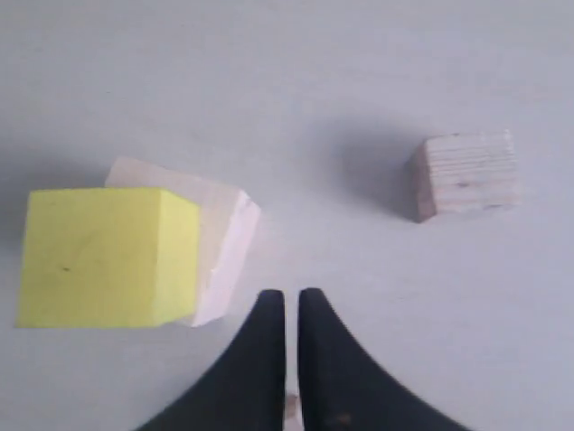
- Along the viewing direction, how far away is the surface at (x=179, y=372)?
- roughly 31.9 centimetres
- what is distance of the surface at (x=483, y=342) to the camera
- roughly 30.5 centimetres
- distance camera the surface at (x=100, y=223)
- roughly 19.3 centimetres
- Is the surface at (x=58, y=357) in front of the surface at (x=297, y=383), as seen from the camera?
- no
- depth of the surface at (x=402, y=362)
- roughly 30.7 centimetres
- Taking depth into account, what's the distance between the surface at (x=100, y=223) and the surface at (x=58, y=357)?
- roughly 18.7 centimetres
- How far into the scene is the surface at (x=327, y=26), counting from the camera?
- roughly 34.5 centimetres
